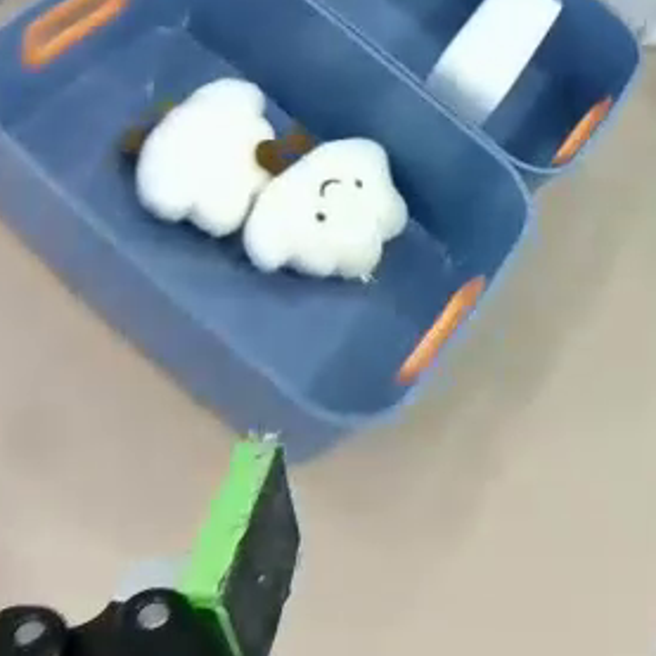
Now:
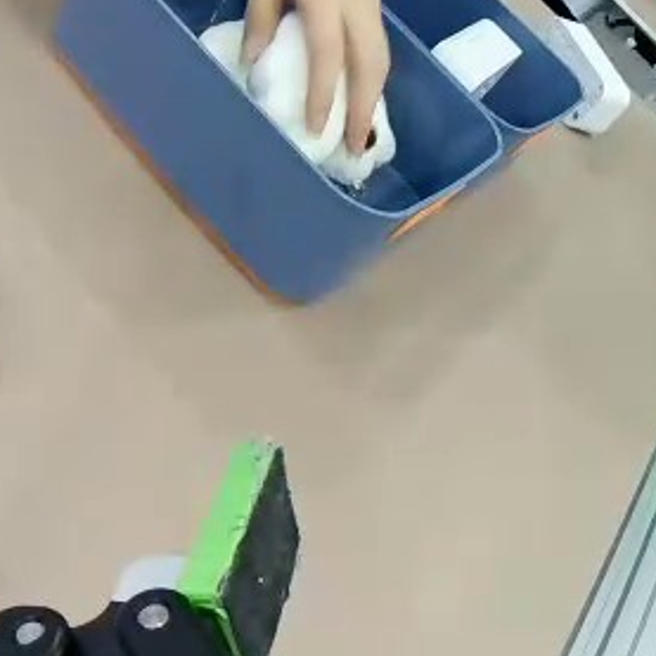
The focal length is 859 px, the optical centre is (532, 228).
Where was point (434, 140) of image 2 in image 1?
[454, 192]
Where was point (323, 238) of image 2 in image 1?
[315, 430]
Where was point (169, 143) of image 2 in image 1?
[129, 316]
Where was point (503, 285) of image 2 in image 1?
[556, 321]
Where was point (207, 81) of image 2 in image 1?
[141, 278]
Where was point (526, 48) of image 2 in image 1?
out of view
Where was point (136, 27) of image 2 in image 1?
[50, 208]
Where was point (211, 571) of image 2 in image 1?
on the gripper
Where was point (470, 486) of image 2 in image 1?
[521, 609]
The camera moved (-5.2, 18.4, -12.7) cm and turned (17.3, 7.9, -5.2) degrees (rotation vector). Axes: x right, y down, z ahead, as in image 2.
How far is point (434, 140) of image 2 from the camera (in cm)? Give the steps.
Same point in image 1: (454, 192)
Lens distortion: small
Without the rotation = (454, 192) rotated by (-17.3, -7.9, 5.2) degrees = (318, 446)
Parallax in y = 446 − 140 = 306 px
Pixels from centre = 446 − 228 = 218 px
Depth = (focal length × move down − pixels from centre × move ahead) ÷ parallax = (859 × 18.4 − 218 × (-12.7)) ÷ 306 = (15805.6 − (-2768.6)) ÷ 306 = 18574.2 ÷ 306 = 60.7 cm
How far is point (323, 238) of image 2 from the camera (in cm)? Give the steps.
Same point in image 1: (315, 430)
Lens distortion: too large to triangulate
Depth ≈ 45.0 cm
